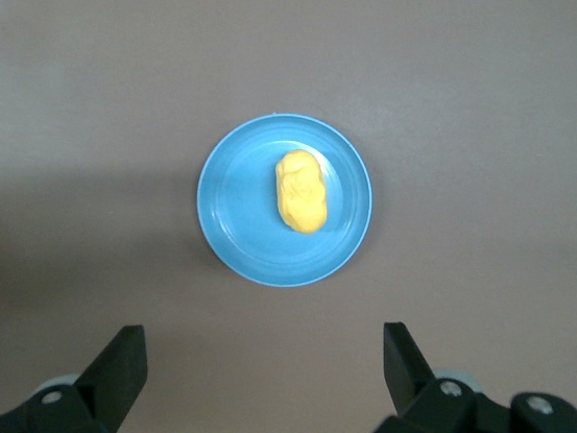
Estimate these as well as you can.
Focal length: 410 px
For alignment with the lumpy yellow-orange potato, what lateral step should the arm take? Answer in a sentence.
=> Taken left-right from the claw, the lumpy yellow-orange potato is located 1.0in right.
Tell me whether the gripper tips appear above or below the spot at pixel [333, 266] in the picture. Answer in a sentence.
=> In the picture, the gripper tips are below the spot at pixel [333, 266].
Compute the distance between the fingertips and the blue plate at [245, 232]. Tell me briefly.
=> Distance from the fingertips to the blue plate: 12.3in.
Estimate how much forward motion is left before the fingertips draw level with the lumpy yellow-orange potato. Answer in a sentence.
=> Depth-wise, along the approach, the lumpy yellow-orange potato lies in front of the fingers by 10.4in.
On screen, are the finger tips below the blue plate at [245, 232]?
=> Yes.
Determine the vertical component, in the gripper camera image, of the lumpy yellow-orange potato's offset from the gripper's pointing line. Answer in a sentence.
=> From the hand camera's perspective, the lumpy yellow-orange potato is offset from the gripper centerline by 1.0in up.
